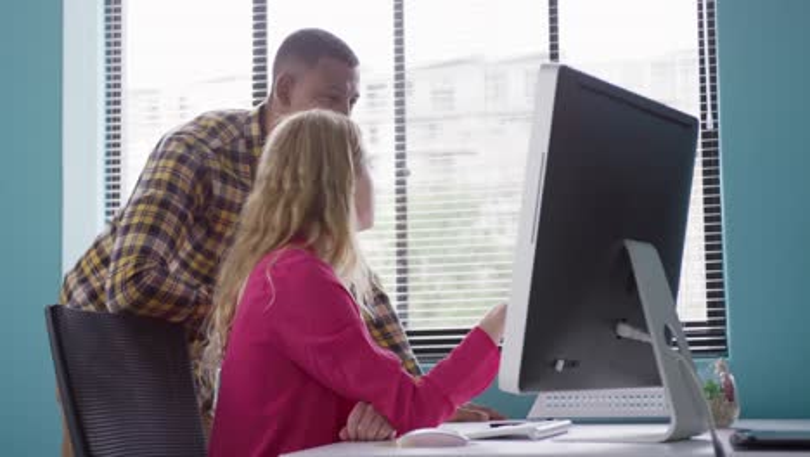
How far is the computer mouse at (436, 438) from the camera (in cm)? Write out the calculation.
Opposite edges: (396, 440), (469, 440)
Real size: about 11.2 cm
Size in pixels = 469 - 396 = 73 px
Focal length: about 1670 px
Depth = focal length * real size / size in pixels = 1670 * 11.2 / 73 = 256.2 cm
